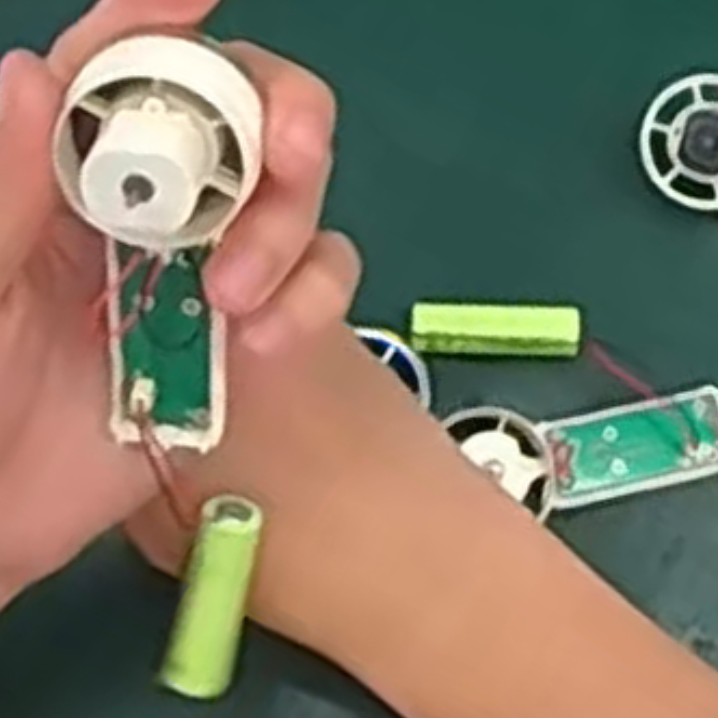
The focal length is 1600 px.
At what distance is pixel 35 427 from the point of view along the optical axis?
1.147 ft

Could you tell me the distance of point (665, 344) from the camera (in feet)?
1.566

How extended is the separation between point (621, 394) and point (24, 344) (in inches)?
7.91

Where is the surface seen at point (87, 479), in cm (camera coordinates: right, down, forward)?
(-5.9, 2.6, 36.4)

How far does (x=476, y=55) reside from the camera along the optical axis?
20.05 inches

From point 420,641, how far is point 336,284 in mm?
102

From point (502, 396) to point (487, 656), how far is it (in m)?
0.097

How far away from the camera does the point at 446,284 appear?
47.8cm

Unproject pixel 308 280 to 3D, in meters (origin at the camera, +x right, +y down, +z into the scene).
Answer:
(-0.010, -0.017, 0.336)

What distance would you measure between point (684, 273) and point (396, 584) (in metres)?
0.151

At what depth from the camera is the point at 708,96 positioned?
478 millimetres

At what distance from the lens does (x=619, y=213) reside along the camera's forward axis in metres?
0.494

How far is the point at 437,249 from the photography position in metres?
0.481

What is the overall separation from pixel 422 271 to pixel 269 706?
0.425 ft

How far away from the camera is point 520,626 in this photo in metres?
0.395

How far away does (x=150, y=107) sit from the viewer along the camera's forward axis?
30.8 cm

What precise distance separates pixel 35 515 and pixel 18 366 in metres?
0.042

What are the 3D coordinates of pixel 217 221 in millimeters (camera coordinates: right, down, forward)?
(-28, -27, 321)
